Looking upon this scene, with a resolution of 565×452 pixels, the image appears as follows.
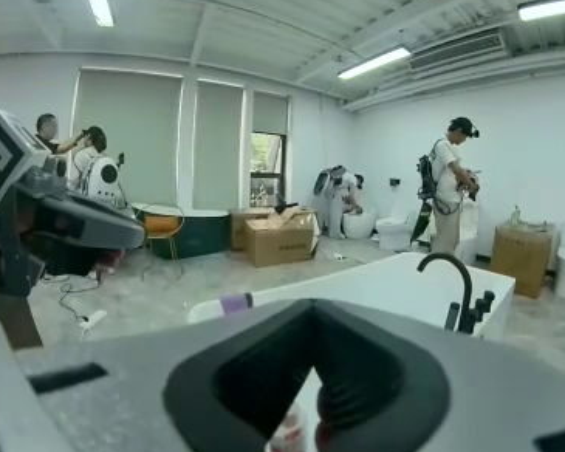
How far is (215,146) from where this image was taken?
3.373 meters

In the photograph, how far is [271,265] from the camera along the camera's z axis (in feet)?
8.774

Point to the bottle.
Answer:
(288, 445)

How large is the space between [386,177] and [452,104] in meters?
1.549

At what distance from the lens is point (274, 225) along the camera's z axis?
8.891ft

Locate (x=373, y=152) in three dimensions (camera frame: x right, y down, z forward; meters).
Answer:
(1.576, -1.267, 3.723)

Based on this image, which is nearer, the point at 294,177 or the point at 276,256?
the point at 276,256

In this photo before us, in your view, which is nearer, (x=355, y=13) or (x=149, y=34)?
(x=355, y=13)

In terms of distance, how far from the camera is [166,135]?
309.6 cm

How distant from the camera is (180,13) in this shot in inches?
73.06

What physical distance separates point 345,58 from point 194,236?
276.6 cm

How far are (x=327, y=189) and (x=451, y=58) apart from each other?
99.07 inches

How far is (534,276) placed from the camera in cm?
140.1

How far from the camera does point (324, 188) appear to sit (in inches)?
141.13

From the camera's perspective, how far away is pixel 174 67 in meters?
2.803

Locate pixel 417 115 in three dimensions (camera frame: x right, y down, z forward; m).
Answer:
(1.993, -1.634, 2.875)

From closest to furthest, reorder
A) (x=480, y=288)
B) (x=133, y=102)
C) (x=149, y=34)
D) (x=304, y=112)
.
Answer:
(x=480, y=288) → (x=149, y=34) → (x=133, y=102) → (x=304, y=112)

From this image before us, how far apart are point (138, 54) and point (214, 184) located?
2100mm
